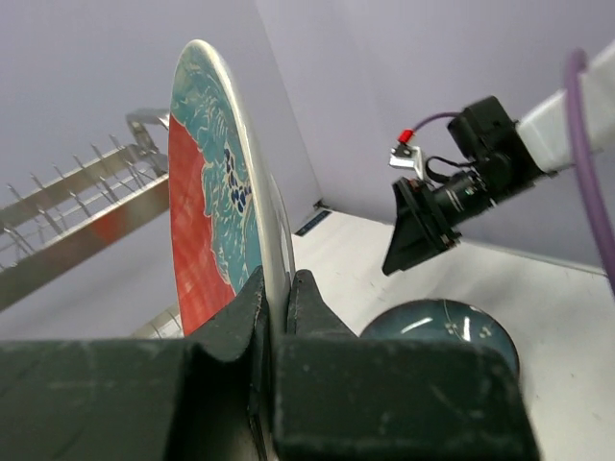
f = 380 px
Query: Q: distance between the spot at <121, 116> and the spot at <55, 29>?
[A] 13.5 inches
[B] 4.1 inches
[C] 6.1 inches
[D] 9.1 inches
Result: C
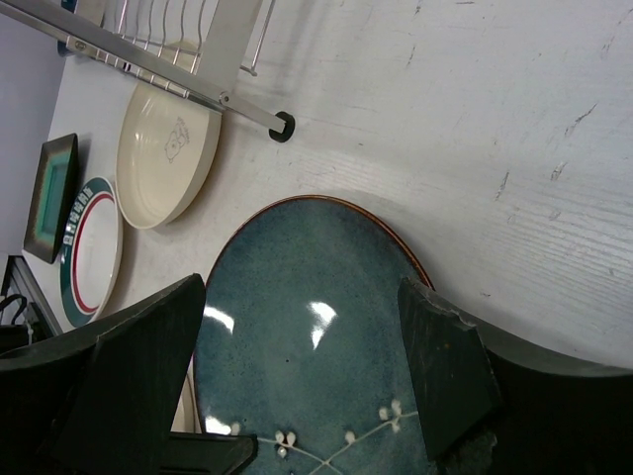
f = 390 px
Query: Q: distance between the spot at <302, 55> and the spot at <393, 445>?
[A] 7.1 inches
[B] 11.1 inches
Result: B
